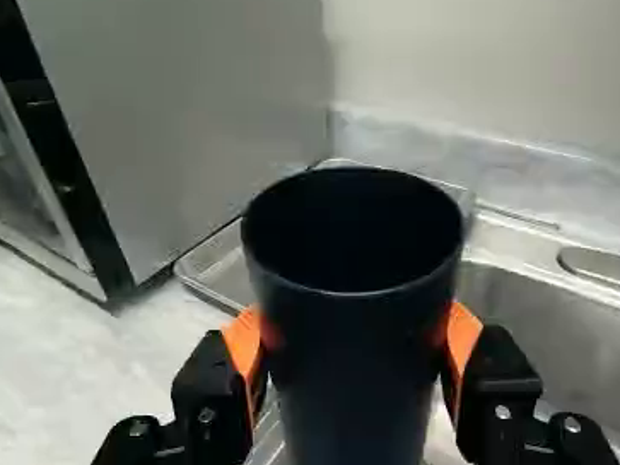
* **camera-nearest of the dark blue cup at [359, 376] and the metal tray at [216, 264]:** The dark blue cup
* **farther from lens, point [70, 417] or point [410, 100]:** Point [410, 100]
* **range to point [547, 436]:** 0.112 m
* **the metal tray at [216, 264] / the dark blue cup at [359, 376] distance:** 0.374 m
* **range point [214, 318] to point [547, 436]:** 0.339 m
